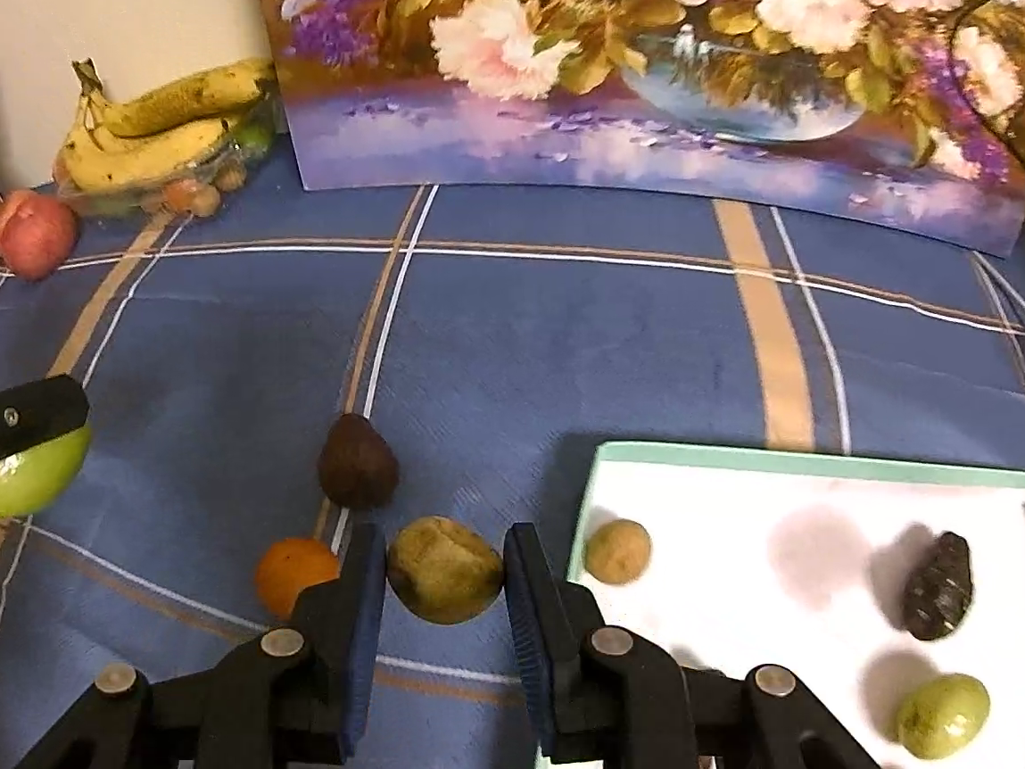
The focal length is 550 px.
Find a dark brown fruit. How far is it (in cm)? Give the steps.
Position in the image: (358, 462)
Endpoints: (343, 509), (375, 428)
Span in the image = √((375 - 343)² + (509 - 428)²) = 87 px
Real span ≈ 3.7 cm
Distance from the camera = focal length · real span / span in the image = 550 · 3.7 / 87 = 23.4 cm
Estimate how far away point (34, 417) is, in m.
0.128
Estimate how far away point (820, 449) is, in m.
0.210
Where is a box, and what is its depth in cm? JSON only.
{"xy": [823, 465], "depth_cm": 18.8}
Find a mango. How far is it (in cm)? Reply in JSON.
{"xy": [30, 478], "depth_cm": 13.2}
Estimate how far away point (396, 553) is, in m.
0.117
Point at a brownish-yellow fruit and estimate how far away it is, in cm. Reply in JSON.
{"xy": [446, 569], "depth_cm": 11.1}
